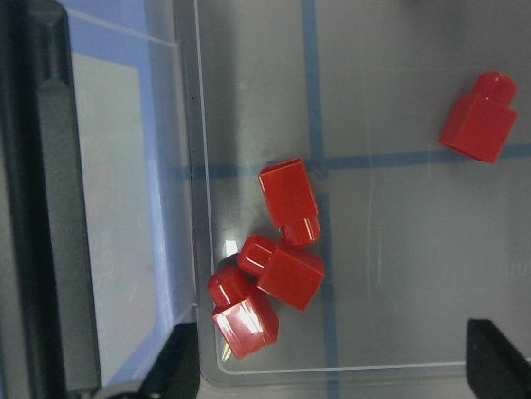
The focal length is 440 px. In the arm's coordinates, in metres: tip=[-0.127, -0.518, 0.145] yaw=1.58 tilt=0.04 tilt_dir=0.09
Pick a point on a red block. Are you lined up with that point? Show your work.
Red block: pixel (477, 130)
Going straight down, the gripper lands at: (312, 222)
Gap right in the picture: about 0.114 m
Gap up in the picture: about 0.063 m
Picture right, in the arm's axes = (cos(yaw), sin(yaw)) = (cos(1.58), sin(1.58)) = (-0.009, 1.000)
Picture up, in the arm's axes = (-sin(yaw), cos(yaw)) = (-1.000, -0.009)
Move = gap right * picture right + gap up * picture up = 0.114 * (-0.009, 1.000) + 0.063 * (-1.000, -0.009) = (-0.064, 0.113) m
Target = tip + move = (-0.127, -0.518) + (-0.064, 0.113) = (-0.191, -0.405) m
Distance to move = sqrt((-0.064)^2 + 0.113^2) = 0.130 m
Lined up (within 0.02 m)? 0.130 >= 0.02, so no
